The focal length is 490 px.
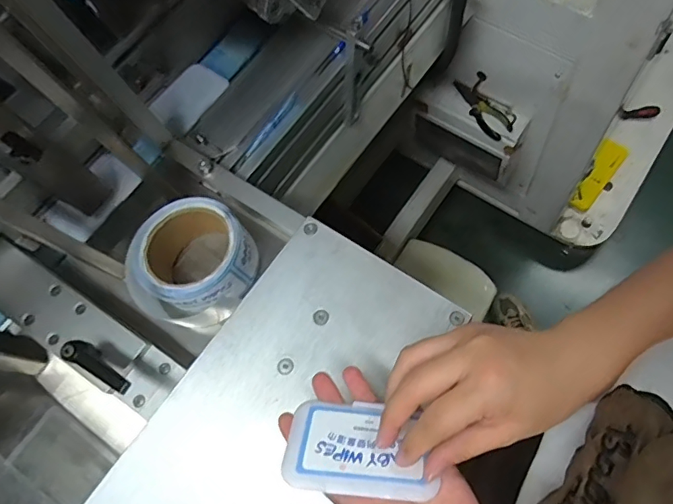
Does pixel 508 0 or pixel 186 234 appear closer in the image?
pixel 186 234

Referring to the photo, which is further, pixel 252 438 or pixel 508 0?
pixel 508 0

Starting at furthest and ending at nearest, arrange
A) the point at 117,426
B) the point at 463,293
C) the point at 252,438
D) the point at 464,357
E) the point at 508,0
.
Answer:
the point at 463,293 → the point at 508,0 → the point at 117,426 → the point at 252,438 → the point at 464,357

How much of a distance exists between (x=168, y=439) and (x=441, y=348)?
25.3 centimetres

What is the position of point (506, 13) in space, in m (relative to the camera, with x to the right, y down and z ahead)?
(0.272, -0.381, 0.751)

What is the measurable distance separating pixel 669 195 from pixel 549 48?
84.8 cm

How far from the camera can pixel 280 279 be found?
1.505 ft

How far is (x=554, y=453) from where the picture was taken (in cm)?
30.1

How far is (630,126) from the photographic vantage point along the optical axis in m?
1.28

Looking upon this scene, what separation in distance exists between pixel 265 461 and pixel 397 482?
153 millimetres

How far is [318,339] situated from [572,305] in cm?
110.4

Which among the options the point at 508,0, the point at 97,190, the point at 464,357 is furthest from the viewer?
the point at 508,0

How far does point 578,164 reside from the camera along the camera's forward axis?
0.98 metres

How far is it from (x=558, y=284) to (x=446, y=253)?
41.2 cm

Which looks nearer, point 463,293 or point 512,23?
point 512,23

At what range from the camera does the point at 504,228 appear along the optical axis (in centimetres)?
136.3

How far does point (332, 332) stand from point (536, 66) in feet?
2.12

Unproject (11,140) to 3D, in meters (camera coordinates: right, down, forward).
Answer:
(-0.264, -0.092, 0.465)

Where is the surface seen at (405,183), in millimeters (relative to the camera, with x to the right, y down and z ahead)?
(204, -196, 1395)

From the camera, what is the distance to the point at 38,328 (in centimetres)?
48.2

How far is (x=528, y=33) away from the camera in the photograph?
2.480 ft

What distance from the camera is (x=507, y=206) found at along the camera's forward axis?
4.171ft

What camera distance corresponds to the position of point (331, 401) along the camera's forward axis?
346 millimetres
